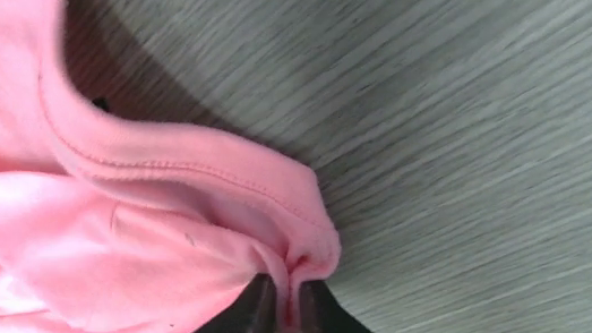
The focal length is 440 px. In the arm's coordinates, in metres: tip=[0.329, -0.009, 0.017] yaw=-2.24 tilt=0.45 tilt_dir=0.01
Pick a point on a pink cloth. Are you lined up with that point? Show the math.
Pink cloth: pixel (87, 225)
Where the gripper would land: (286, 279)
Gap right in the picture ~ -0.070 m
Gap up in the picture ~ 0.012 m
Picture right, in the arm's axes = (cos(yaw), sin(yaw)) = (cos(-2.24), sin(-2.24)) = (-0.620, -0.784)
Picture up, in the arm's axes = (-sin(yaw), cos(yaw)) = (0.784, -0.620)
Move = gap right * picture right + gap up * picture up = -0.070 * (-0.620, -0.784) + 0.012 * (0.784, -0.620) = (0.053, 0.047) m
Target = tip + move = (0.329, -0.009) + (0.053, 0.047) = (0.382, 0.038) m
Length of the move = sqrt(0.053**2 + 0.047**2) = 0.071 m
Lined up (within 0.02 m)? 0.071 >= 0.02, so no
